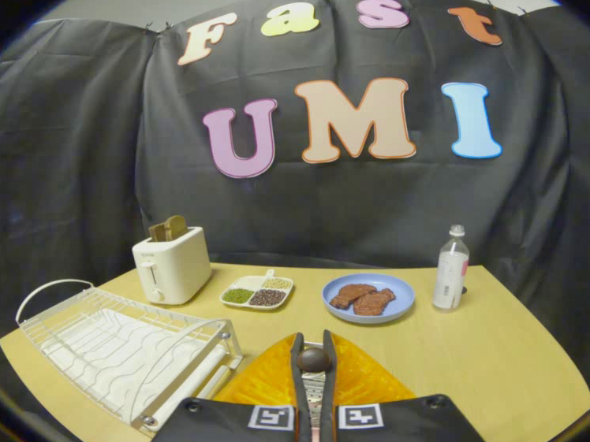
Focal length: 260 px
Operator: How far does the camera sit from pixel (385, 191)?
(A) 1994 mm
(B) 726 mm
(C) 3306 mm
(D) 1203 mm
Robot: B
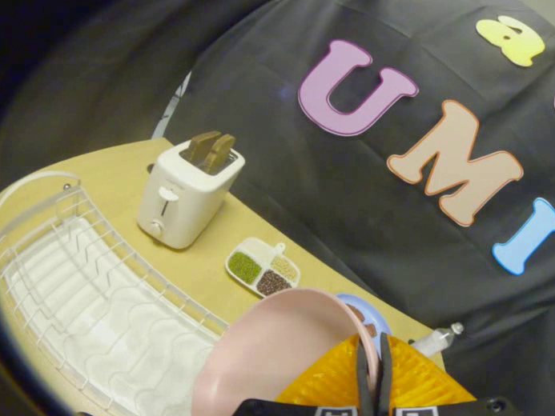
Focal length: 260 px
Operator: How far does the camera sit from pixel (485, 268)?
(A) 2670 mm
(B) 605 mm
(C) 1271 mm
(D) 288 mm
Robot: B
